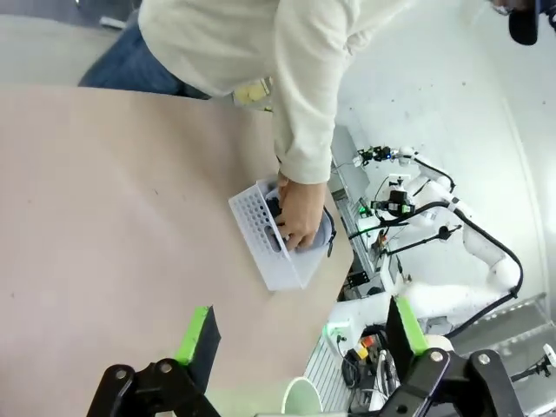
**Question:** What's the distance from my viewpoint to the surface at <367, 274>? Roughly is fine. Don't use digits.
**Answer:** Two hundred twelve centimetres.

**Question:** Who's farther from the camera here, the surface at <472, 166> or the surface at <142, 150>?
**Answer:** The surface at <472, 166>.

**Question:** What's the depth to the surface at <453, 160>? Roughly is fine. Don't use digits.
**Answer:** Two hundred ninety centimetres.

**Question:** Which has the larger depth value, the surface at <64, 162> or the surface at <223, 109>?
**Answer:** The surface at <223, 109>.

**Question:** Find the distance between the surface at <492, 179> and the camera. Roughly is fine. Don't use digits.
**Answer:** Two hundred seventy-six centimetres.

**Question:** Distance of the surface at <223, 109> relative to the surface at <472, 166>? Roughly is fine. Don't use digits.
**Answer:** Three hundred four centimetres.

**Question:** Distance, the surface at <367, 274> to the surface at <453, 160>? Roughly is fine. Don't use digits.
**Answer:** One hundred seventy-three centimetres.

